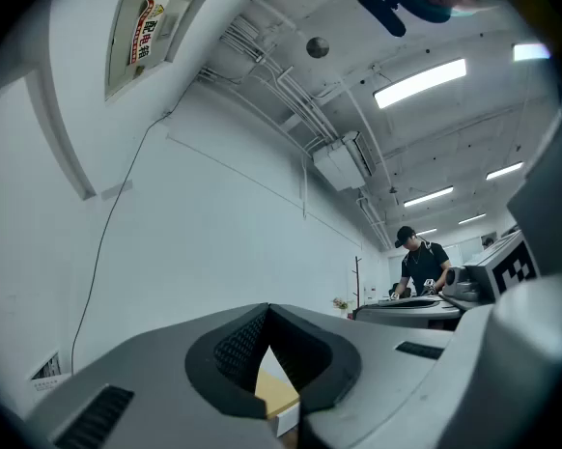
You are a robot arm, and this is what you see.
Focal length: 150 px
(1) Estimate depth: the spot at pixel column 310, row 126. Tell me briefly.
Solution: Around 1.74m.
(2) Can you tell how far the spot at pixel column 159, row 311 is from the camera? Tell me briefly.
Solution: Roughly 0.57m.
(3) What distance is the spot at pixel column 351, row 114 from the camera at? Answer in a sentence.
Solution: I'd say 1.77m.
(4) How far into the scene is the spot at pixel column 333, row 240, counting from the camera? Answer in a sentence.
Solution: Its depth is about 2.24m.
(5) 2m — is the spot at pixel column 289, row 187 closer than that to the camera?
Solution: yes
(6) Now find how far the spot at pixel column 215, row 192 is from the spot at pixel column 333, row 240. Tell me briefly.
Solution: Approximately 1.86m.
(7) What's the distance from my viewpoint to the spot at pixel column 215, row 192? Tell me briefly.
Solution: Estimated at 1.02m.
